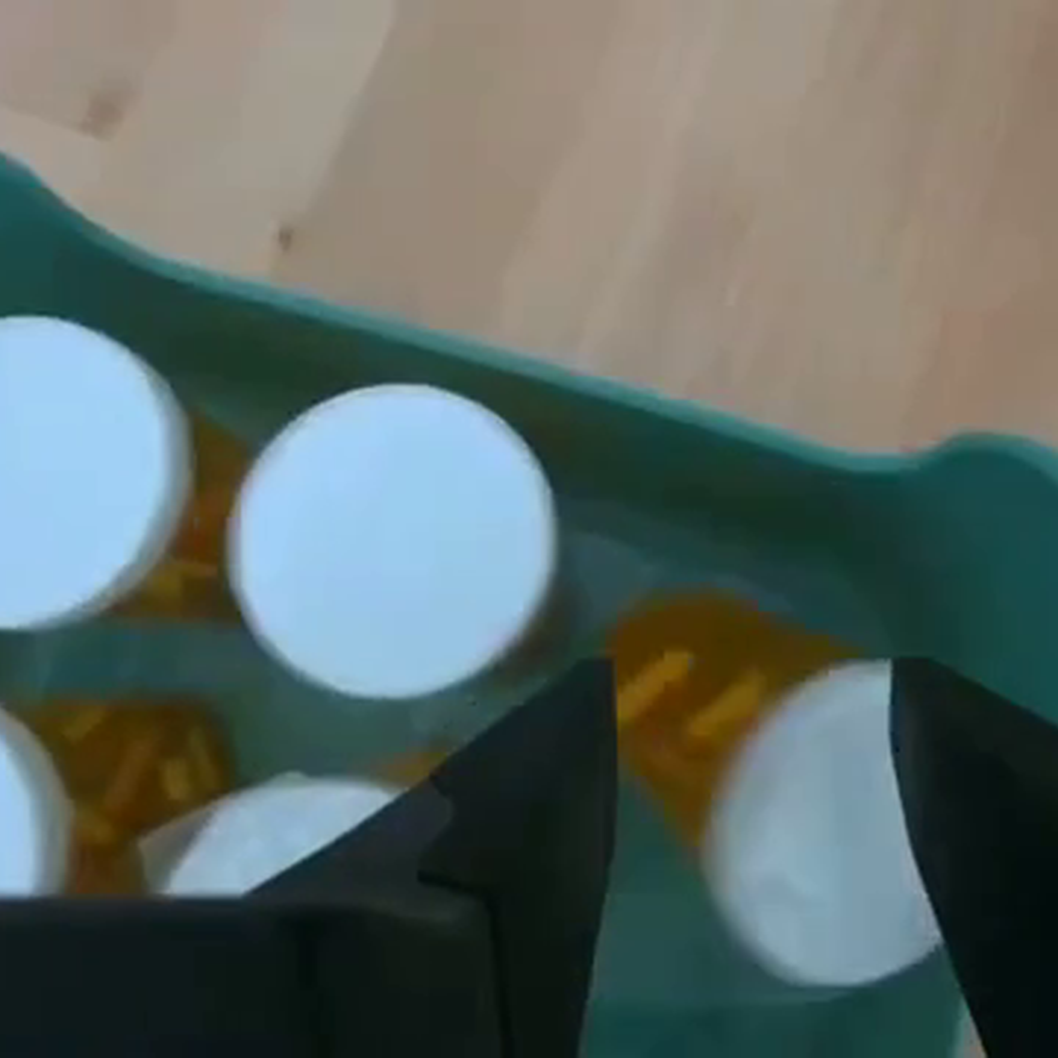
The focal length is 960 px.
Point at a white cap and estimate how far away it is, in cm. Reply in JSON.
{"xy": [22, 436], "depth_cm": 13.0}
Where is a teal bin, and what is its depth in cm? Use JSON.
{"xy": [941, 553], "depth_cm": 16.0}
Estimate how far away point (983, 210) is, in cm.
21.4
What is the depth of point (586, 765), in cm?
8.4
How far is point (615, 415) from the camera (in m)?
0.158
